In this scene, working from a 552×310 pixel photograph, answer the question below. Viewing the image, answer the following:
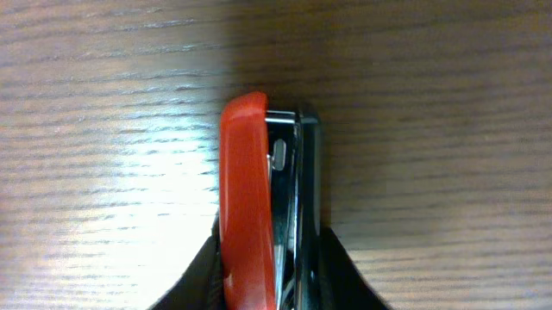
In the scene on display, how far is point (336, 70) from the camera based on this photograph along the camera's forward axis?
0.07 metres

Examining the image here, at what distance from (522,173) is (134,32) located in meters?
0.12

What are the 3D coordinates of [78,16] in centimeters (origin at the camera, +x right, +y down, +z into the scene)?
(-5.1, -3.6, 7.2)

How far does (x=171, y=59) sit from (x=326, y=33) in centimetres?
4.2

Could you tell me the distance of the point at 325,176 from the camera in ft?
0.29

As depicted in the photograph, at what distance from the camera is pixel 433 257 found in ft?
0.32

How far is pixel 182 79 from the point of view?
0.254ft

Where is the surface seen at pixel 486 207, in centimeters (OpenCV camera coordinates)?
(6.9, 1.7, 8.9)

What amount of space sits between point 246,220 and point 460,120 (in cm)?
6.6

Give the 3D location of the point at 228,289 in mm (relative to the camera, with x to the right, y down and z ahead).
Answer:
(-9, 29, 59)

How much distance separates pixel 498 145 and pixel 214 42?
0.09m

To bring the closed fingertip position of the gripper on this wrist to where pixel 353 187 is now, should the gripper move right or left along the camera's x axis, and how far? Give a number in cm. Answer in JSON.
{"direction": "right", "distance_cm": 2.5}

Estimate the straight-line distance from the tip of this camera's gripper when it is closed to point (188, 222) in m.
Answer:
0.03

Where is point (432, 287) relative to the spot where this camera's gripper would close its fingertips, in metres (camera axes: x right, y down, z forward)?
(0.059, 0.015, 0.008)

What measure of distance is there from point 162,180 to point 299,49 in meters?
0.06

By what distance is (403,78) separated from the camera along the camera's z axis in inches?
2.95

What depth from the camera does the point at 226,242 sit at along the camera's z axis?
0.07 metres

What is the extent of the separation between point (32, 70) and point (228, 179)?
0.07 meters

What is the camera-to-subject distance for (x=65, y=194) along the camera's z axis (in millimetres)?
94

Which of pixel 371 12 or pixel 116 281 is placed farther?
pixel 116 281

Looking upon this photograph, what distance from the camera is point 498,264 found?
98 mm

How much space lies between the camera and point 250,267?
71mm

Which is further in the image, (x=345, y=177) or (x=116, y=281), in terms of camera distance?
(x=116, y=281)
